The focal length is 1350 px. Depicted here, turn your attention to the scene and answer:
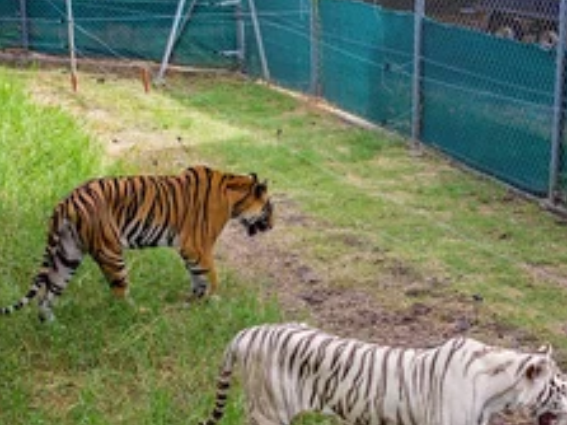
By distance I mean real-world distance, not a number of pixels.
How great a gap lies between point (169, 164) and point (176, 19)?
18.6 ft

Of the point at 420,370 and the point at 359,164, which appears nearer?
the point at 420,370

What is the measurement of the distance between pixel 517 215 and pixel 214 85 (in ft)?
20.7

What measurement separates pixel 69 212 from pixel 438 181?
4264 mm

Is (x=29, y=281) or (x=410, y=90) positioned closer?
(x=29, y=281)

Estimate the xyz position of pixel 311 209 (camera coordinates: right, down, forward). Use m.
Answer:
(0.20, -0.02, 9.64)

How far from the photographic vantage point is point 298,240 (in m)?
8.90

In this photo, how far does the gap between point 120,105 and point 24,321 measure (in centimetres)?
704

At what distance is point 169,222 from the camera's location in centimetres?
734

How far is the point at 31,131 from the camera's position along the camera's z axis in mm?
10753

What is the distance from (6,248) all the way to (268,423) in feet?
11.3

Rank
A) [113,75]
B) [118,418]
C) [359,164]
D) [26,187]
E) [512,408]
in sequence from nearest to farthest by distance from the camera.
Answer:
1. [512,408]
2. [118,418]
3. [26,187]
4. [359,164]
5. [113,75]

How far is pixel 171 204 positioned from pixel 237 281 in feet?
2.61

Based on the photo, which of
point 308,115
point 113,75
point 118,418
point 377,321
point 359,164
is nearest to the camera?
point 118,418

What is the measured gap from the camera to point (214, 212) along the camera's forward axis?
24.6ft

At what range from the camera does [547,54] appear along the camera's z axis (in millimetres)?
9708

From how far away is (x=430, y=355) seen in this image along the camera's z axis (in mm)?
4749

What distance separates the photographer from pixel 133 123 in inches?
499

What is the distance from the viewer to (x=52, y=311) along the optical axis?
6955mm

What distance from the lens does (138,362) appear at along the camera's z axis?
6346 mm

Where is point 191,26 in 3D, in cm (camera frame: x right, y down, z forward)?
(-107, -219, 1641)

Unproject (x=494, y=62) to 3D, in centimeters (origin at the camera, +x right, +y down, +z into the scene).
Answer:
(163, -116, 1042)
